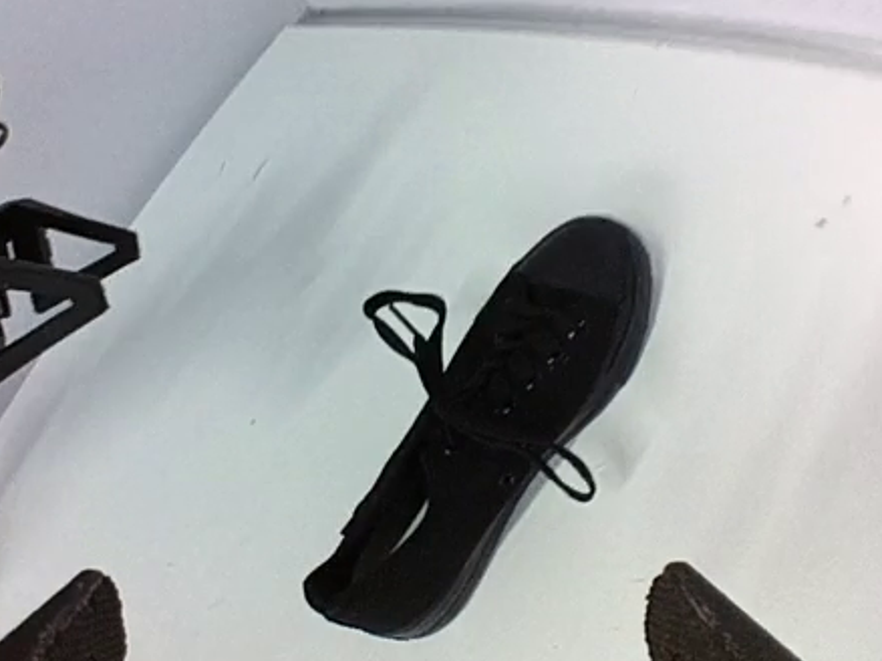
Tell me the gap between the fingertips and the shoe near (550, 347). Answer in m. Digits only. 0.258
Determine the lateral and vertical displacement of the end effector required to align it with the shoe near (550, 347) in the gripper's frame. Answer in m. right: 0.080; down: 0.104
